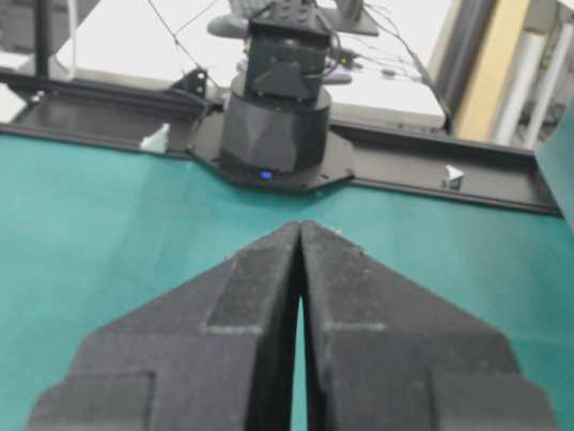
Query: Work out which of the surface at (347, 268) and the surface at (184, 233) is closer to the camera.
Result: The surface at (347, 268) is the nearer one.
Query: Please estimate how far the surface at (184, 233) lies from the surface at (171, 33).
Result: Roughly 45.3 cm in a straight line.
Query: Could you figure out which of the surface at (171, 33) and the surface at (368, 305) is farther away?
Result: The surface at (171, 33).
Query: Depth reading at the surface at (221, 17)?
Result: Its depth is about 124.0 cm.
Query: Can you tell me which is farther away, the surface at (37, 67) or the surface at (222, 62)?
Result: It would be the surface at (222, 62).
